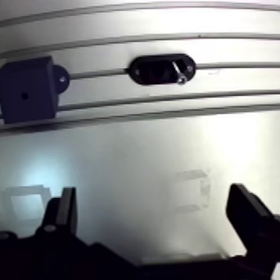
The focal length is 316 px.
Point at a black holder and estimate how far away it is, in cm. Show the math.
Position in the image: (162, 69)
Edge pixels: (160, 54), (161, 84)
Span in the image = sqrt((161 - 160)^2 + (84 - 54)^2) = 30 px
Real span ≈ 4.6 cm
Distance from the camera = focal length * real span / span in the image = 316 * 4.6 / 30 = 48.5 cm
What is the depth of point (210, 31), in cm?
43.7
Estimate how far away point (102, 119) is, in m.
0.51
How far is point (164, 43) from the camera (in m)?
0.45
